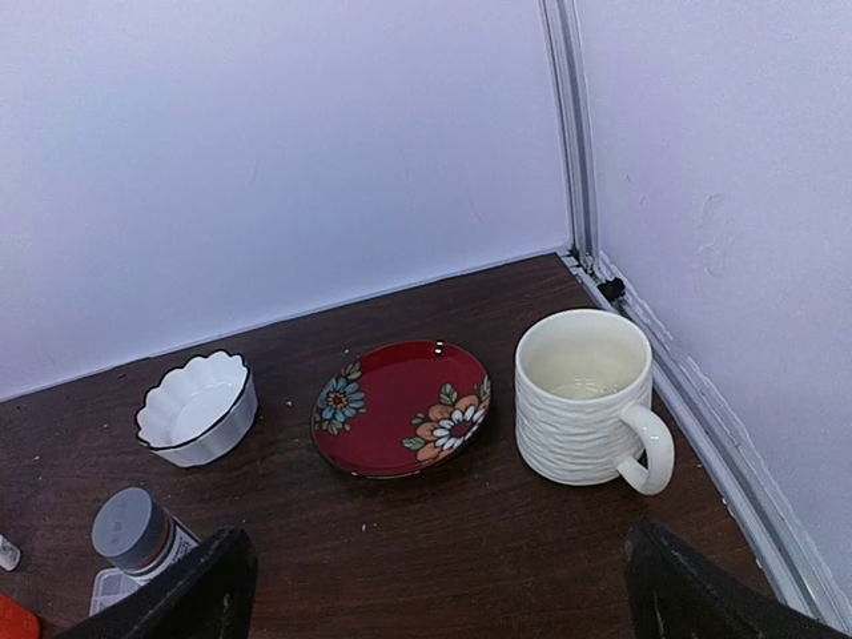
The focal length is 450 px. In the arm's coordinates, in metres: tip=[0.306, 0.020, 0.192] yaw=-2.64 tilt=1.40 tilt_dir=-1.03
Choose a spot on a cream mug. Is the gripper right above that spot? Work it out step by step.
Cream mug: pixel (587, 422)
Going straight down, the gripper lands: below the picture
Gap right in the picture ≈ 0.067 m
Gap up in the picture ≈ 0.130 m
Picture right, in the arm's axes = (cos(yaw), sin(yaw)) = (cos(-2.64), sin(-2.64)) = (-0.877, -0.481)
Picture up, in the arm's axes = (-sin(yaw), cos(yaw)) = (0.481, -0.877)
Move = gap right × picture right + gap up × picture up = 0.067 × (-0.877, -0.481) + 0.130 × (0.481, -0.877) = (0.004, -0.146) m
Goal = tip + move = (0.306, 0.020) + (0.004, -0.146) = (0.310, -0.126) m
Length of the move = √(0.004² + (-0.146)²) = 0.146 m
Lined up (within 0.02 m)? 0.146 ≥ 0.02, so no
